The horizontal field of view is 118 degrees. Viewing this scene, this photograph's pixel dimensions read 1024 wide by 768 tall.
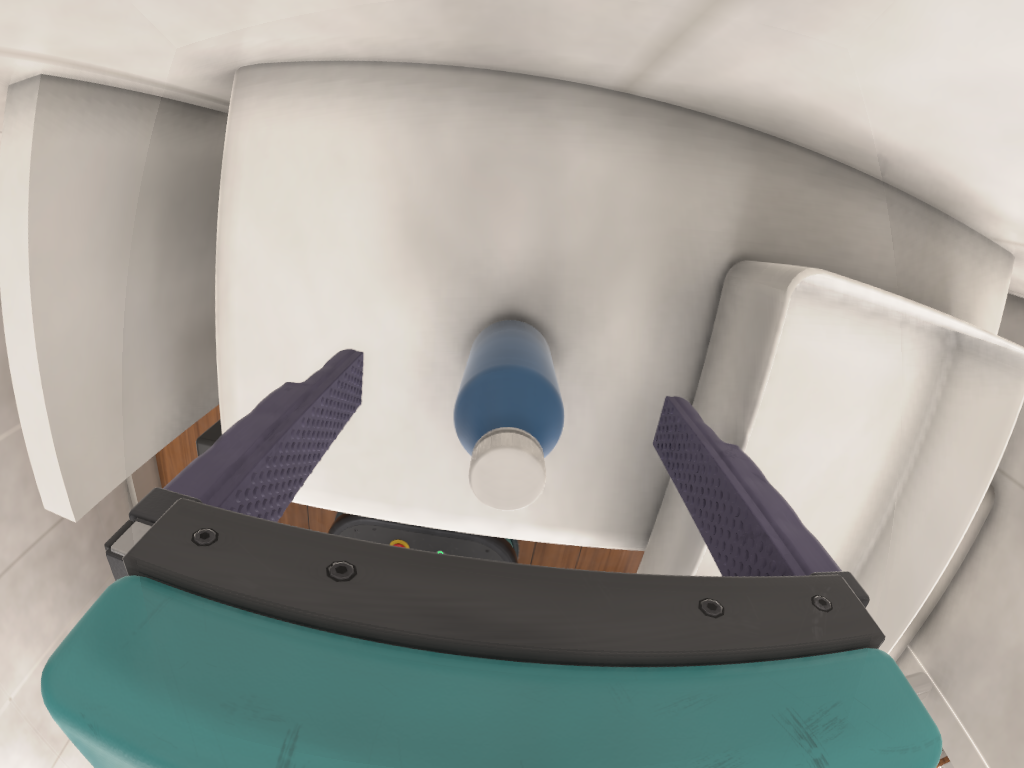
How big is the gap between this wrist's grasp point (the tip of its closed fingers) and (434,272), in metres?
0.092

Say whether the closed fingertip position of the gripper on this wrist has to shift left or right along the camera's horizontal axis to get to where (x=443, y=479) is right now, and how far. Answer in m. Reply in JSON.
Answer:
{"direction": "left", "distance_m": 0.043}

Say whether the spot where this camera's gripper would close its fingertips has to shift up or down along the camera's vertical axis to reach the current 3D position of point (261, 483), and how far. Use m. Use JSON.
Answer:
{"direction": "down", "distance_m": 0.018}

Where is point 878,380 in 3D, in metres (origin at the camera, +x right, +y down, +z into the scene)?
(0.247, -0.002, 0.272)

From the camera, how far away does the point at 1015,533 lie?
380 mm

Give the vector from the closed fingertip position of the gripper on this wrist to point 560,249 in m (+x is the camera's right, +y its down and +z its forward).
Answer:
(0.025, -0.077, 0.044)

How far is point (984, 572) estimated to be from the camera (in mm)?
416

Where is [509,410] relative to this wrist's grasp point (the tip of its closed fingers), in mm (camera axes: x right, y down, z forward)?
(-1, 3, -37)

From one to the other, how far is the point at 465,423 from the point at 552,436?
0.032m

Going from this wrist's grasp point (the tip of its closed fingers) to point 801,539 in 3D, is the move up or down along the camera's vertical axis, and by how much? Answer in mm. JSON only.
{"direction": "down", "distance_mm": 34}

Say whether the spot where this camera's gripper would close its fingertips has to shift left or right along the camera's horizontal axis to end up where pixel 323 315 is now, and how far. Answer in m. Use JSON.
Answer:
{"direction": "left", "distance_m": 0.107}

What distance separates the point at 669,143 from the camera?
0.232m

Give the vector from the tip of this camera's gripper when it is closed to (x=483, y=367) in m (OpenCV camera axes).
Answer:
(-0.011, -0.013, -0.016)

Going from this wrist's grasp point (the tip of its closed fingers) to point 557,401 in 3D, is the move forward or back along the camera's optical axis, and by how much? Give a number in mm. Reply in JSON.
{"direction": "back", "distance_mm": 21}

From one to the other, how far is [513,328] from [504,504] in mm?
112

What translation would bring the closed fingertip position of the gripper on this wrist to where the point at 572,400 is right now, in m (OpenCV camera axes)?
(0.034, 0.003, 0.073)

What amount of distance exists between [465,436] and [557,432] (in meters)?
0.035

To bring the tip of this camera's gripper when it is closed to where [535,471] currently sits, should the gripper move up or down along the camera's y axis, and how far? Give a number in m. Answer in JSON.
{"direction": "down", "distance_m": 0.020}

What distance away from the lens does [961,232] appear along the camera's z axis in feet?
0.780

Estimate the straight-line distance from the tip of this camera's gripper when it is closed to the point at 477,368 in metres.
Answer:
0.022
